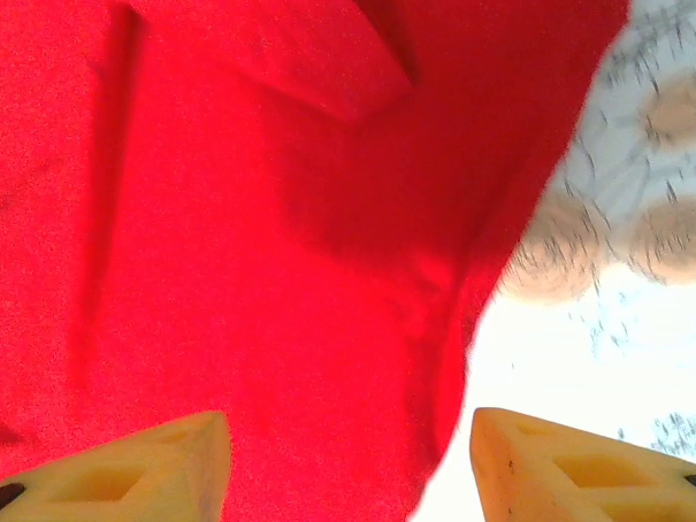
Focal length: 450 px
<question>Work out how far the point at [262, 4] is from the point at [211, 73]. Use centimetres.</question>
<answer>3cm or so.</answer>
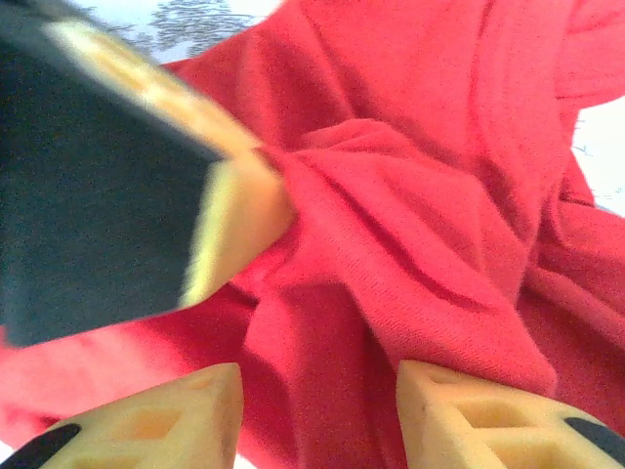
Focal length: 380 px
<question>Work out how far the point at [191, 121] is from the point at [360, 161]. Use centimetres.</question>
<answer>4cm or so.</answer>
